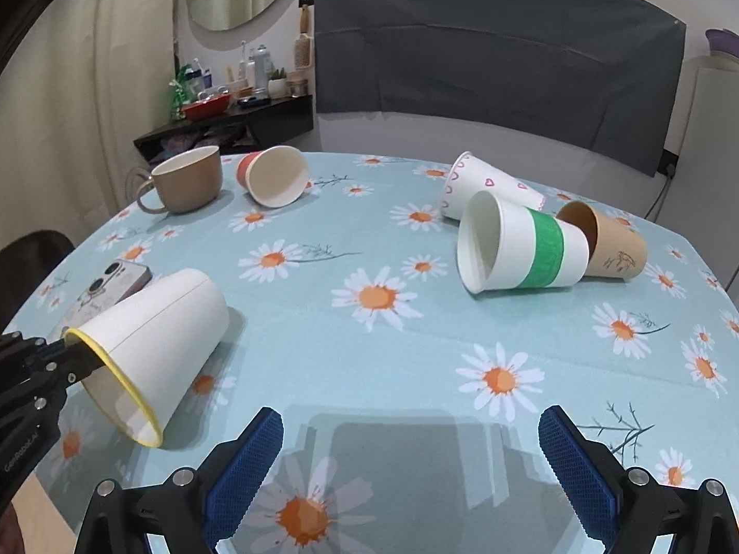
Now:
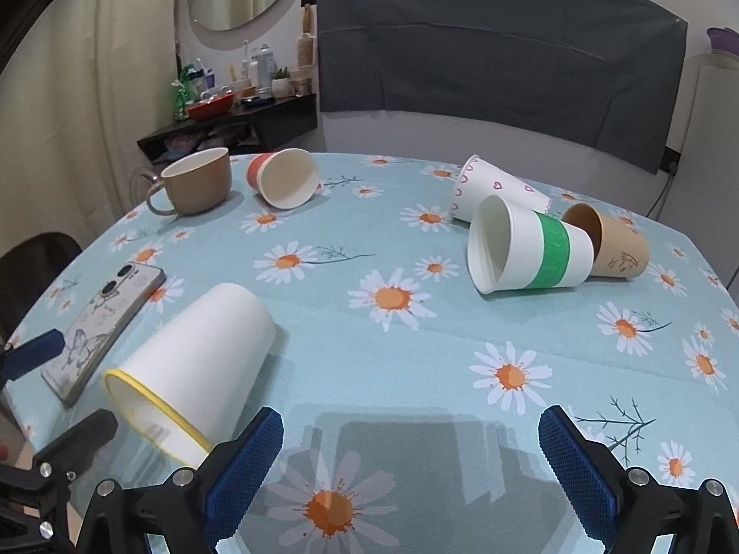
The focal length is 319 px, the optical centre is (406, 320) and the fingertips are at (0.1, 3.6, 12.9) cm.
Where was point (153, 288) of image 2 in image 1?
[138, 286]
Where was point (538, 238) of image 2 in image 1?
[530, 236]
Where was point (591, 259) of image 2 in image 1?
[586, 258]
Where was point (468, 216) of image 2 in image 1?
[458, 213]
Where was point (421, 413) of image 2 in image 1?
[417, 415]
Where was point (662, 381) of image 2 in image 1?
[660, 385]
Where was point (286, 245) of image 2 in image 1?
[272, 243]
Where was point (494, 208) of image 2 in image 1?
[485, 204]
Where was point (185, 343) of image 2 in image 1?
[157, 337]
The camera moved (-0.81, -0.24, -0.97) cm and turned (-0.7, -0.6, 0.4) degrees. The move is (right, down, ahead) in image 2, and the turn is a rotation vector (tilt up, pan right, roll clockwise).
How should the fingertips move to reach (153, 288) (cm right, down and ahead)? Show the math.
Match in image 1: (138, 286)
Lens distortion: too large to triangulate
Estimated depth ~ 22.9 cm
Right of the camera ~ -23.9 cm
Down from the camera ~ -3.0 cm
Offset = (right, down, depth) - fingertips = (-23.9, -3.0, 22.9) - (0.1, 3.6, 12.9) = (-24.0, -6.6, 10.0) cm
Between the fingers? no
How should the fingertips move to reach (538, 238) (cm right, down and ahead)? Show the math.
Match in image 1: (530, 236)
Lens distortion: small
Without the rotation = (530, 236) rotated by (0.7, 0.6, -0.4) degrees = (534, 231)
Parallax in y = 231 - 238 = -7 px, too small to triangulate
Estimated depth ~ 20.5 cm
Right of the camera ~ 9.2 cm
Down from the camera ~ -5.7 cm
Offset = (right, down, depth) - fingertips = (9.2, -5.7, 20.5) - (0.1, 3.6, 12.9) = (9.1, -9.3, 7.6) cm
Between the fingers? no
